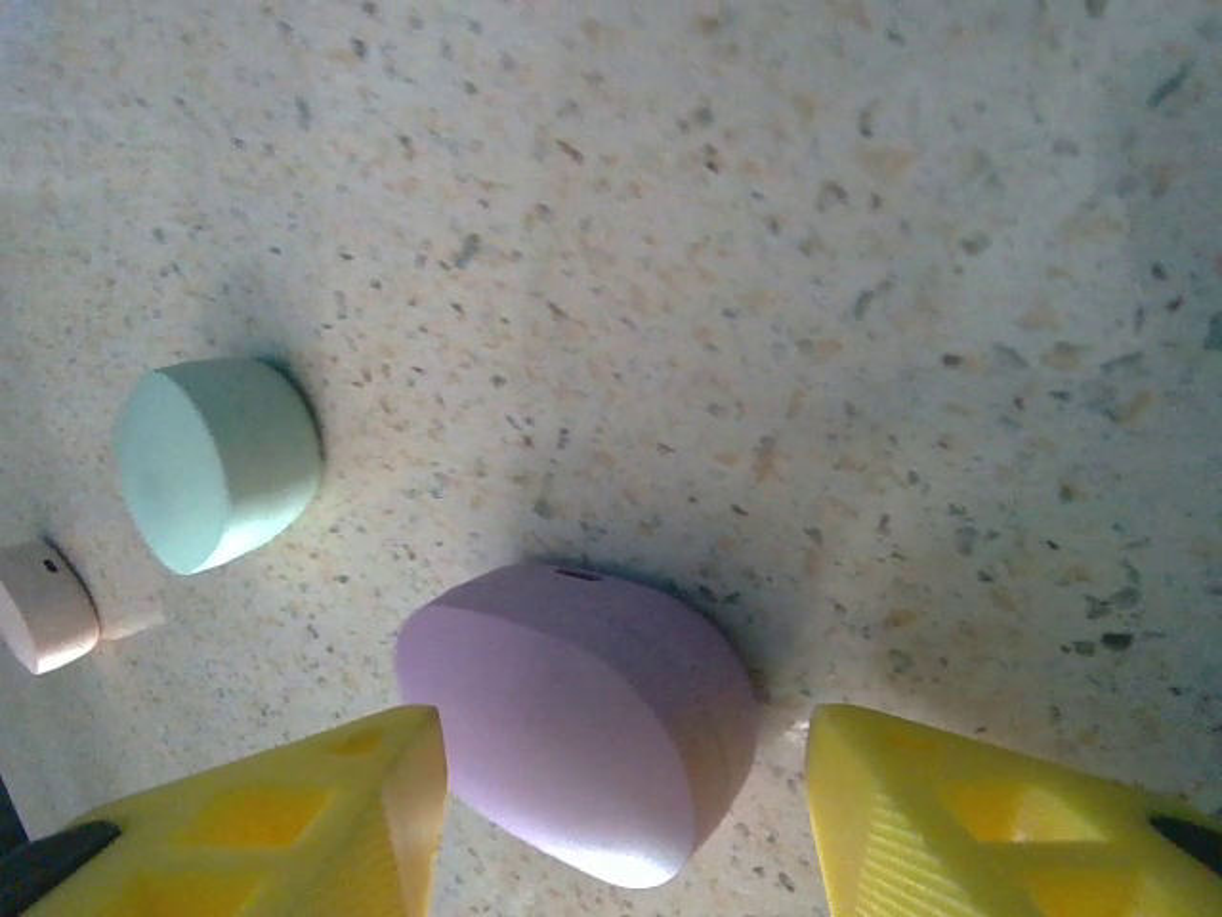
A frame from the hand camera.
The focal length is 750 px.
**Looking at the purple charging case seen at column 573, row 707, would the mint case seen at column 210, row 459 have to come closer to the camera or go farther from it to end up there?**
closer

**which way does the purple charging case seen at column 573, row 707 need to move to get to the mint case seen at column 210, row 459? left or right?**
left

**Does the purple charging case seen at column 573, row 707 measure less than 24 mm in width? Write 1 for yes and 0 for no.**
0

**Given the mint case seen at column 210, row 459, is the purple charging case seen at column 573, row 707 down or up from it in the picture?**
down

